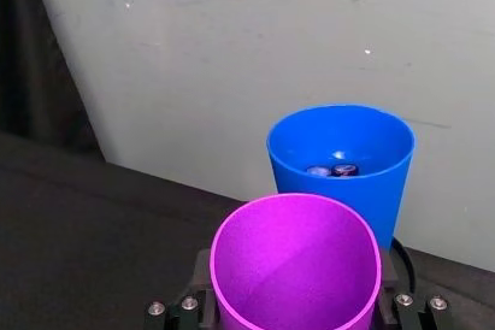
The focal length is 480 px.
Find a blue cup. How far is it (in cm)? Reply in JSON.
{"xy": [329, 135], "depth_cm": 23.9}
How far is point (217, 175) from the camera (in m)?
0.898
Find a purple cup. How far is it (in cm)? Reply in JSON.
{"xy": [295, 255], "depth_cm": 16.3}
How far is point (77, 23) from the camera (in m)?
0.877
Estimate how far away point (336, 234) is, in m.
0.154
